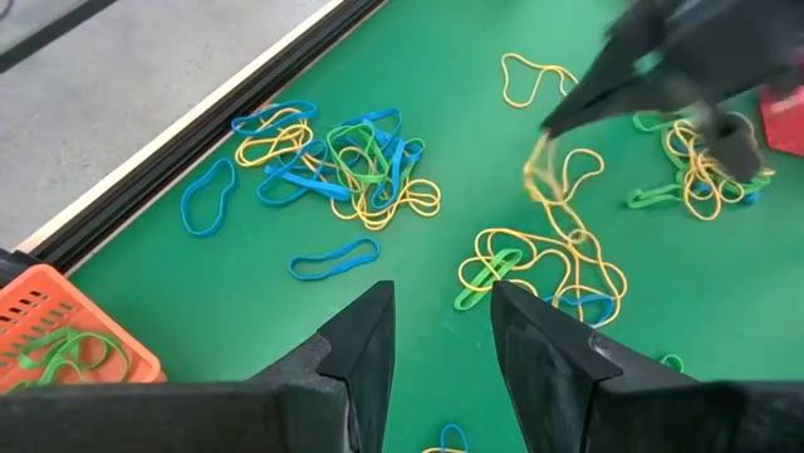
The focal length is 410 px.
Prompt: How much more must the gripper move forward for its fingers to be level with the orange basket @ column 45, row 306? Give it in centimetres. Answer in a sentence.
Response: The forward distance from the fingertips along the tool axis to the orange basket @ column 45, row 306 is 14.5 cm.

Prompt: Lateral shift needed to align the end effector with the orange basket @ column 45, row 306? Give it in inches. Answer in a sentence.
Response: Measured sideways from the fingers, the position of the orange basket @ column 45, row 306 is 10.2 in left.

